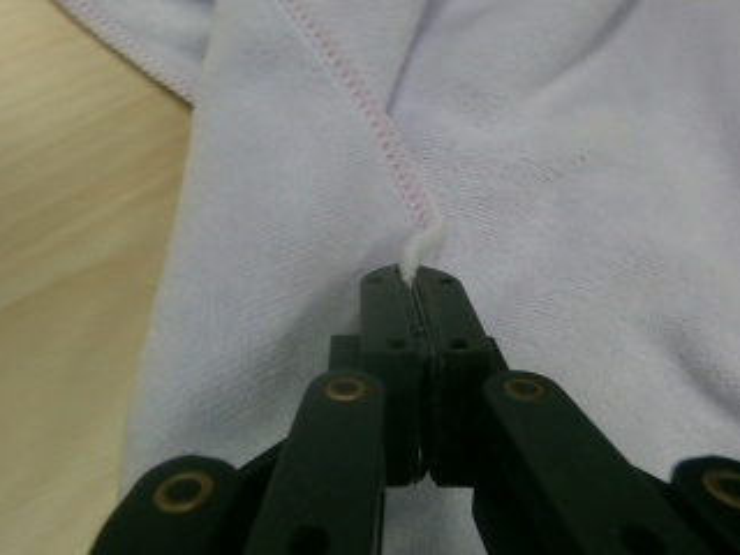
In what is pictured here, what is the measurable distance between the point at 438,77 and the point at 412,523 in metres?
0.132

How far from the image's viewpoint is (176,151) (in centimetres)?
13.3

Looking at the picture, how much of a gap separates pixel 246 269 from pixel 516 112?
0.121 m

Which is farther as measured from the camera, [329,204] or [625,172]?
[625,172]

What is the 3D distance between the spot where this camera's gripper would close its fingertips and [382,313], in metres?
0.025

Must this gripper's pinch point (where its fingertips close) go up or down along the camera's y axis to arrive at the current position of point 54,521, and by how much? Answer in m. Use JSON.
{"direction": "down", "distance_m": 0.037}

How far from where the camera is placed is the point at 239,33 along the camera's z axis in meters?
0.115

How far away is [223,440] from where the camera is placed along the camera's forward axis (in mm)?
87

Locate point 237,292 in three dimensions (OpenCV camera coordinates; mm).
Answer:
(-25, 3, 92)

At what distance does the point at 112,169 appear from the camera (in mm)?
125

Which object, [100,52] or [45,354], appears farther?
[100,52]

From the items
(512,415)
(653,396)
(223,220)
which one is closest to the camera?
(512,415)

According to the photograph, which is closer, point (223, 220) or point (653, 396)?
point (223, 220)

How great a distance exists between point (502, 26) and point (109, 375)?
165mm

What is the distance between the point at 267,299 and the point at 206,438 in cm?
2.7

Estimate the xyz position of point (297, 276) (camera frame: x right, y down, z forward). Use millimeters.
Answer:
(-14, 0, 98)

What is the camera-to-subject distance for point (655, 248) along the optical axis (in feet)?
0.538

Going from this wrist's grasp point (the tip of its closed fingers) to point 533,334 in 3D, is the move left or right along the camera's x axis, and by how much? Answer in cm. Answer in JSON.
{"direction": "right", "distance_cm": 3.6}

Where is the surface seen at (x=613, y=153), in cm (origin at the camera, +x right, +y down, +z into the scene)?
(8.6, -4.4, 17.8)

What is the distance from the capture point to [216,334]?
0.089 meters

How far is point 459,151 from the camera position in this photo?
15.5cm

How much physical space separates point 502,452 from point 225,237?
0.204 feet

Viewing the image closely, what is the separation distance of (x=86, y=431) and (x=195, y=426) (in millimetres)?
29

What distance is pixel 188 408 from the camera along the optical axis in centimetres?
8.4

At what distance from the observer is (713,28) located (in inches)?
8.66

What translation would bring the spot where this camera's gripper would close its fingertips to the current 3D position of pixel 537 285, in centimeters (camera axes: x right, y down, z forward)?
(4.0, -0.5, 2.9)

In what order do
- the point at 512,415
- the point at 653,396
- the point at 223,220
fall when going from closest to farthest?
the point at 512,415, the point at 223,220, the point at 653,396
